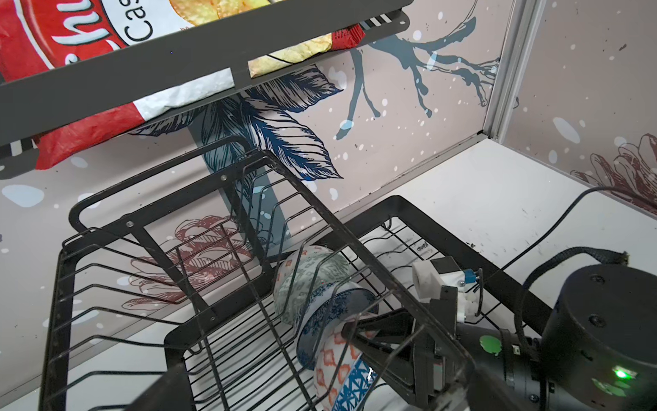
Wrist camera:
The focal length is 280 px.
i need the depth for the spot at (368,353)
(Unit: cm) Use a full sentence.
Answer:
The depth of the spot at (368,353) is 25.0 centimetres.
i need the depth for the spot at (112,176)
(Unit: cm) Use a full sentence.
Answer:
The depth of the spot at (112,176) is 38.1 centimetres.
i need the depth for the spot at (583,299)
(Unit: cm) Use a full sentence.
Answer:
The depth of the spot at (583,299) is 15.5 centimetres.
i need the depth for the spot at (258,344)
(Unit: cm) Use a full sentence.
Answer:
The depth of the spot at (258,344) is 39.8 centimetres.
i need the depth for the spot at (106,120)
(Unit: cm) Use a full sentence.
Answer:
The depth of the spot at (106,120) is 21.1 centimetres.
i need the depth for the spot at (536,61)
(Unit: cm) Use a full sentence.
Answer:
The depth of the spot at (536,61) is 60.4 centimetres.
